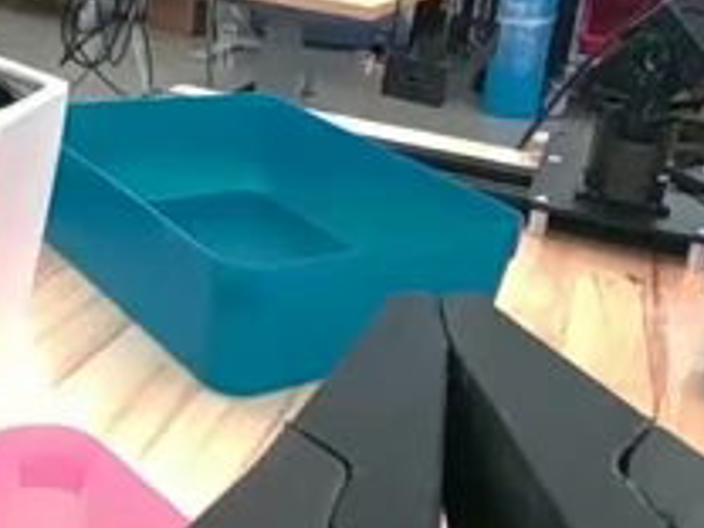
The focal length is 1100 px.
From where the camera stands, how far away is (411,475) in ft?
0.230

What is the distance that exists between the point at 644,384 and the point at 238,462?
228 millimetres

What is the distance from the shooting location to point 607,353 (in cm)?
60.3

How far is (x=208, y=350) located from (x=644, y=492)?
451 millimetres

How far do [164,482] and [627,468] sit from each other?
39.3cm

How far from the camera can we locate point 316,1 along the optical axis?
2.117m

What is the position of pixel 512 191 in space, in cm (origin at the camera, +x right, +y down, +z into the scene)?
(11.7, -5.4, 80.1)

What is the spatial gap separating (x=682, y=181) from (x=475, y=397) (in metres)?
0.767

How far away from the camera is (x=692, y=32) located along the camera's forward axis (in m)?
0.700

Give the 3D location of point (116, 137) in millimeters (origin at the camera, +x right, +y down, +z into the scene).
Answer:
(-156, -85, 723)

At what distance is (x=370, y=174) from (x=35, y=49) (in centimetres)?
281.5

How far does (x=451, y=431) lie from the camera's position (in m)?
0.087

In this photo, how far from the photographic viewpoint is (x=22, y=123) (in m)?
0.394

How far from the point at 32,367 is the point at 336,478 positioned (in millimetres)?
464

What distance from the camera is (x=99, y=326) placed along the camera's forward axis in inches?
21.80

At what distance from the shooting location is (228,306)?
497 millimetres

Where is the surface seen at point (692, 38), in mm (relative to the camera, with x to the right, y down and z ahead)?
(220, -146, 701)

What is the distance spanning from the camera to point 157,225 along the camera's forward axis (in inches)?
21.03
